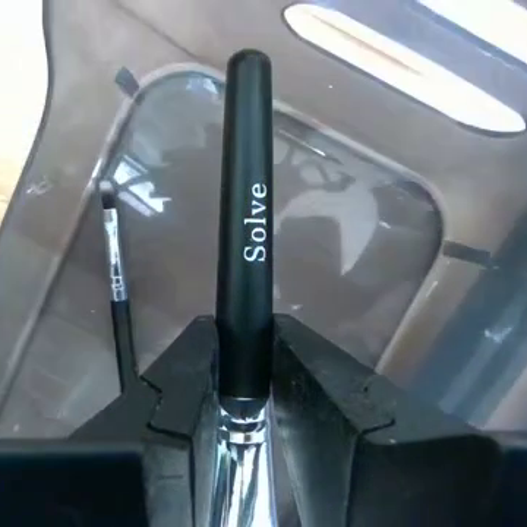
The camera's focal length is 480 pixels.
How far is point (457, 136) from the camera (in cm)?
15.5
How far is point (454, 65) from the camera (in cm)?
14.9
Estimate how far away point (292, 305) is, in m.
0.170
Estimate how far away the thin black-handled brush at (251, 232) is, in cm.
9.6
